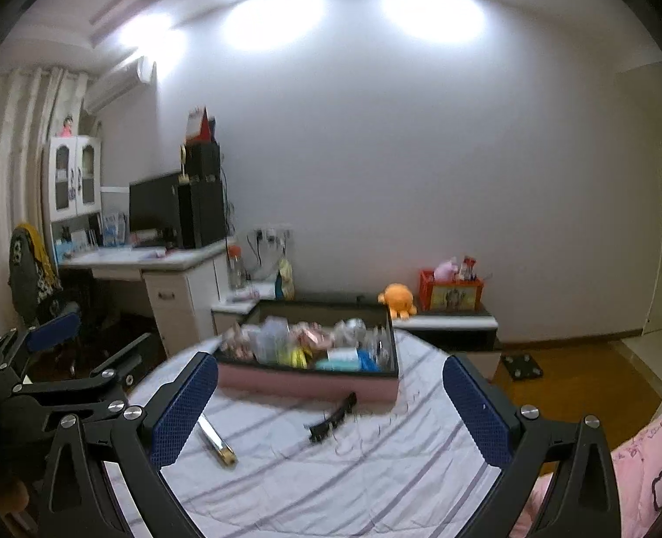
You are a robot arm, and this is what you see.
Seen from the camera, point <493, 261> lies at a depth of 1.4 metres.
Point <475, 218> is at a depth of 1.3 metres.
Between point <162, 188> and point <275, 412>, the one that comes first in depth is point <275, 412>.
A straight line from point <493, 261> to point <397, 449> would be 1.5 metres long.
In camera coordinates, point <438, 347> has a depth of 1.2 metres.
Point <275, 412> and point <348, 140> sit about 1.4 metres from each other.
